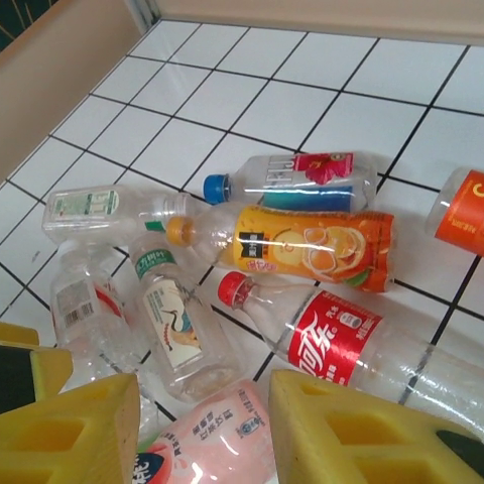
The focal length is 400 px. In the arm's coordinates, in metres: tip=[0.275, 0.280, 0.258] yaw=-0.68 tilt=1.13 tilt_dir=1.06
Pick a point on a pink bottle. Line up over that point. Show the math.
Pink bottle: at (215, 444)
Going straight down, the gripper lands: below the picture
Gap right in the picture ≈ -0.054 m
Gap up in the picture ≈ 0.023 m
Picture right, in the arm's axes = (cos(yaw), sin(yaw)) = (cos(-0.68), sin(-0.68)) = (0.778, -0.629)
Picture up, in the arm's axes = (-sin(yaw), cos(yaw)) = (0.629, 0.778)
Move = gap right × picture right + gap up × picture up = -0.054 × (0.778, -0.629) + 0.023 × (0.629, 0.778) = (-0.028, 0.052) m
Target = tip + move = (0.275, 0.280) + (-0.028, 0.052) = (0.247, 0.332) m
Distance to move = √((-0.028)² + 0.052²) = 0.059 m
Lined up already (within 0.02 m)? 0.059 ≥ 0.02, so no
